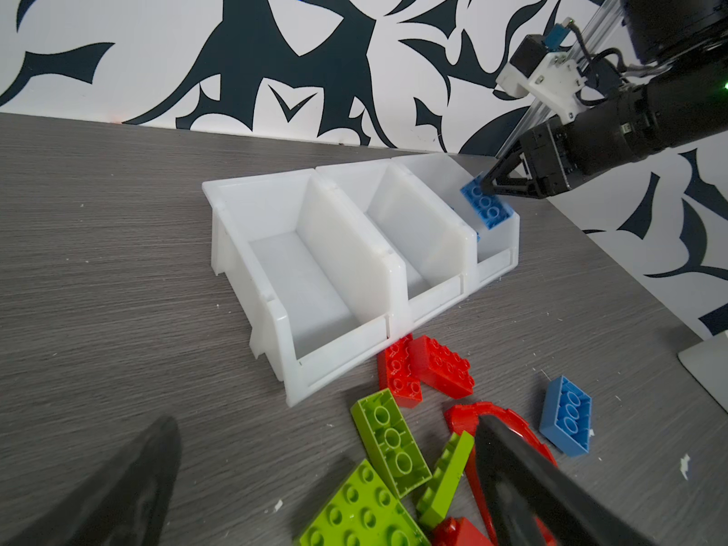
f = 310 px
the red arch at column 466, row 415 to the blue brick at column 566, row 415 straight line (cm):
11.0
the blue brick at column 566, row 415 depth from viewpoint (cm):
29.3
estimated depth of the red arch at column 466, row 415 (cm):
27.0
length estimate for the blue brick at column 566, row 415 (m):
0.066
